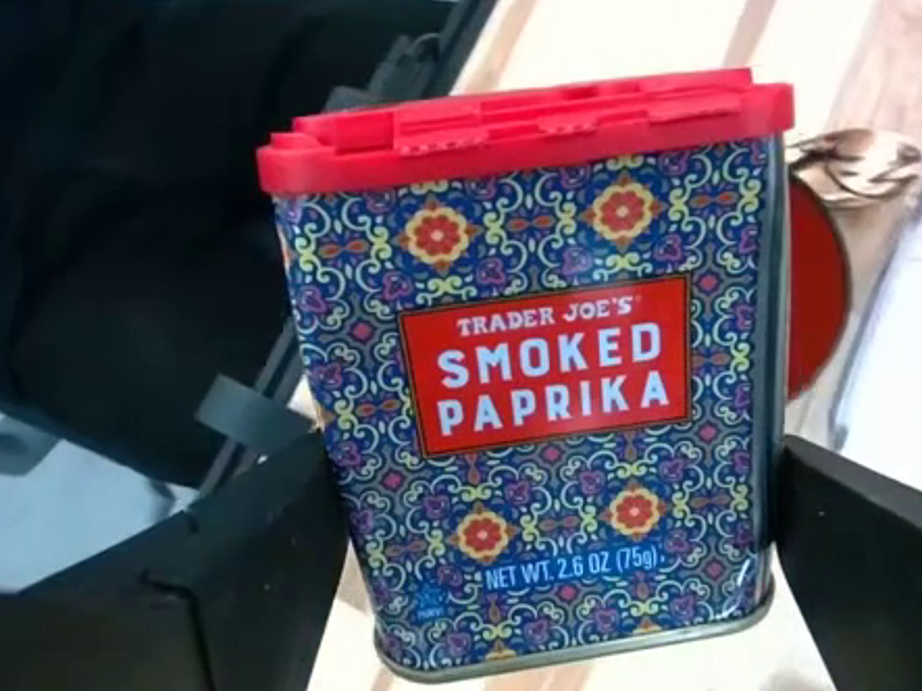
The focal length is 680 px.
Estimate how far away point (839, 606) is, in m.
0.09
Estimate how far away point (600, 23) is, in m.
0.36
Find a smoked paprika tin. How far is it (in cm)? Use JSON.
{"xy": [533, 234], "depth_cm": 8.0}
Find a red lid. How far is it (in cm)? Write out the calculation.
Position in the image: (483, 134)
Opposite edges: (258, 161), (789, 97)
Size in the image = √((789 − 258)² + (161 − 97)²) = 535 px
Physical size ≈ 6.2 cm
Distance = focal length × physical size ÷ size in the image = 680 × 6.2 ÷ 535 = 7.9 cm
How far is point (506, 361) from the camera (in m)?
0.09
